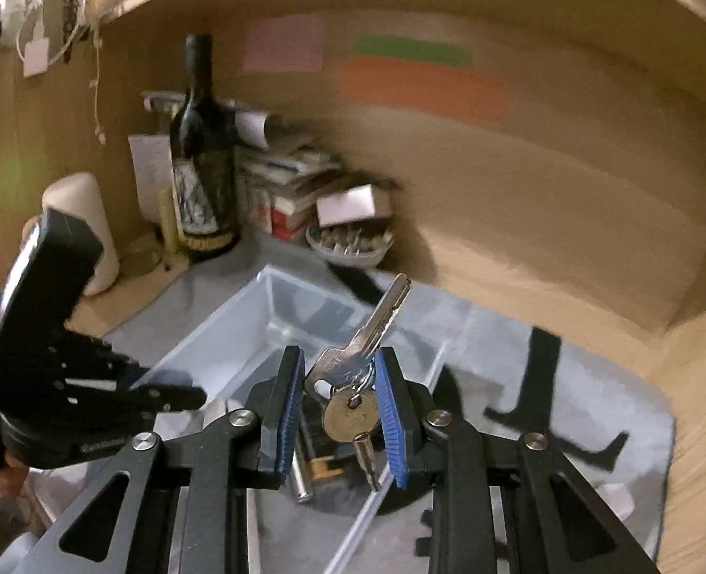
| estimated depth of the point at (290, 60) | 14 inches |
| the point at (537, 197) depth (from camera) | 12 inches |
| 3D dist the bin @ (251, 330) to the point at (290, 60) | 14 inches |
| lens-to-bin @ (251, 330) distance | 11 inches |
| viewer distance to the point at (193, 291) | 13 inches |
